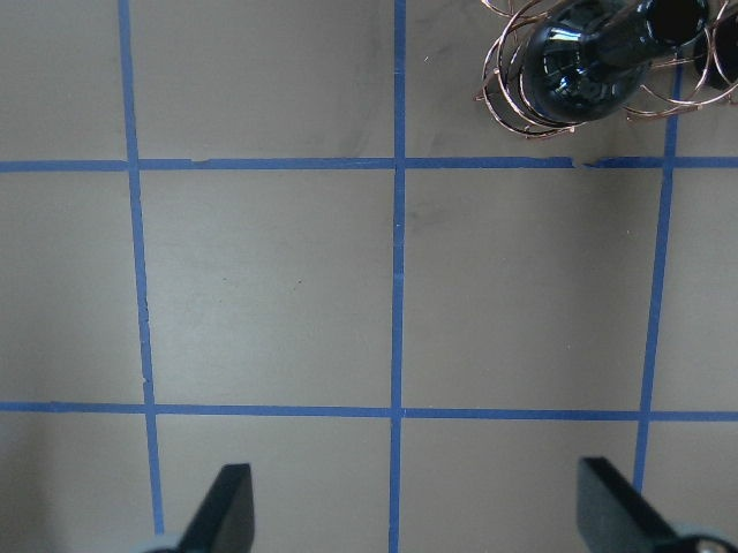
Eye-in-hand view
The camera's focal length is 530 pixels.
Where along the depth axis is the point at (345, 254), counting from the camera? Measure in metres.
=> 0.496 metres
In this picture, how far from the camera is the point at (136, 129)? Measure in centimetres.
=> 48.3 centimetres
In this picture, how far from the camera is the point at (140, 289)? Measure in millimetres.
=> 510 millimetres
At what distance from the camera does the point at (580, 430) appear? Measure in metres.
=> 0.518 metres
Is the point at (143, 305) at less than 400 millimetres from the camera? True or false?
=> False
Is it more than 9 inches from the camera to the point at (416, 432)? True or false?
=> True
